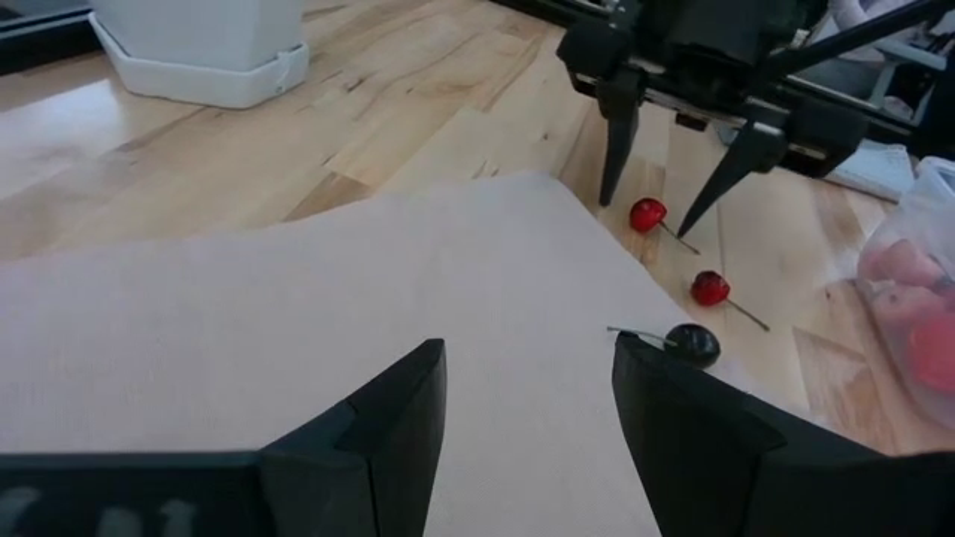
How deep is the beige cloth at pixel <187, 343> relative to the fingertips, in the gripper's pointing direction? -> 2.9 in.
is the beige cloth at pixel <187, 343> left of the jaws
Return a boolean. -> True
